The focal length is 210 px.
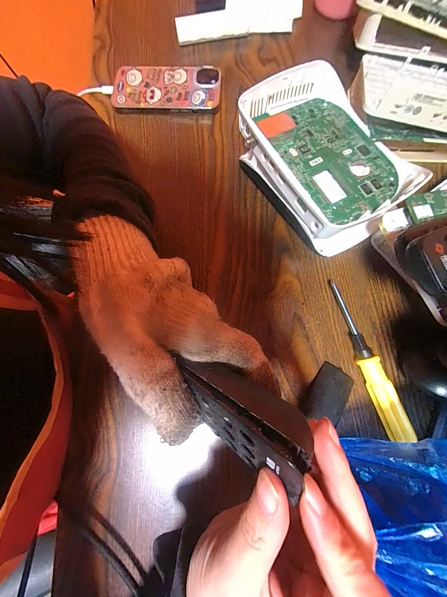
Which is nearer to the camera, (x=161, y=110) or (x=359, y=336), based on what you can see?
(x=359, y=336)

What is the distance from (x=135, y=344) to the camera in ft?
0.353

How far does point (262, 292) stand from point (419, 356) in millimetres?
158

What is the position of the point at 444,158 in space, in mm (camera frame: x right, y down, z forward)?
(259, -165, 251)

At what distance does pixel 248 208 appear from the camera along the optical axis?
0.260 metres

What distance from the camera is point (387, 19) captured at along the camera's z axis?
23.2 cm

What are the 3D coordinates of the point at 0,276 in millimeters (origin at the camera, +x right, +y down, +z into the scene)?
(-178, -18, 171)

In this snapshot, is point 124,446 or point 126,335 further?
point 124,446

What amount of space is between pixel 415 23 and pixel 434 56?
0.043 meters

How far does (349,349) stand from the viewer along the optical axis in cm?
22.2

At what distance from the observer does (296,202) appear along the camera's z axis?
0.213 meters

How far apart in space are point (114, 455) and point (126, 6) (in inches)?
27.43

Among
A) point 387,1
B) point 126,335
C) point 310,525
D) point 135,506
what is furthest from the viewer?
point 387,1

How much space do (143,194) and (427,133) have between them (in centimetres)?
31.7

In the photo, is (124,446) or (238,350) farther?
(124,446)

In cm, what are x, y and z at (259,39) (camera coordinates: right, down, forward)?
(5.3, -38.4, 31.7)

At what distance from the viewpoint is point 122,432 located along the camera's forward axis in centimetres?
21.1

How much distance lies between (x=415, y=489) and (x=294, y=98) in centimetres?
38.3

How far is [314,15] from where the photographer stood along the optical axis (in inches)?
12.33

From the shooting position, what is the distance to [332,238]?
9.32 inches

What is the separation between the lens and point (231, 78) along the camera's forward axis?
0.319 meters

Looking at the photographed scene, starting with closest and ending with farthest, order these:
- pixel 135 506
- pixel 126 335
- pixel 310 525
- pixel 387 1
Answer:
pixel 310 525
pixel 126 335
pixel 135 506
pixel 387 1

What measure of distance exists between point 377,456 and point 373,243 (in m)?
0.206
